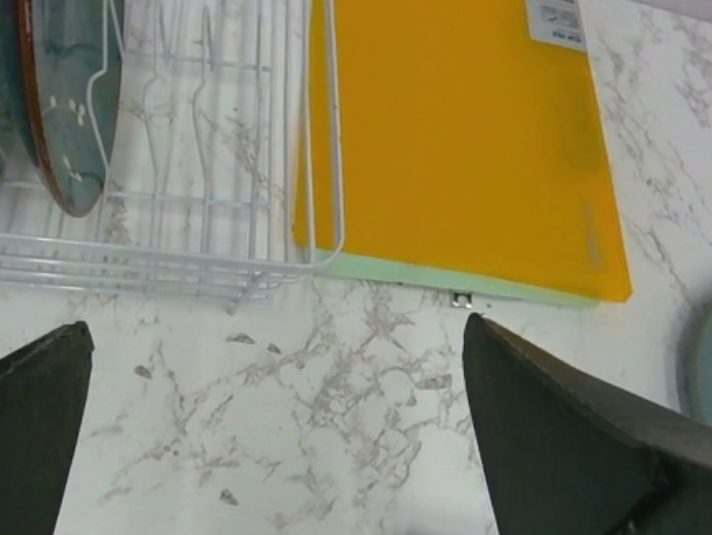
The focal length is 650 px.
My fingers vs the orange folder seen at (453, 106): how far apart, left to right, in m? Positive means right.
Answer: +0.131
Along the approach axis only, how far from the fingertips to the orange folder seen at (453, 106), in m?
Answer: 0.317
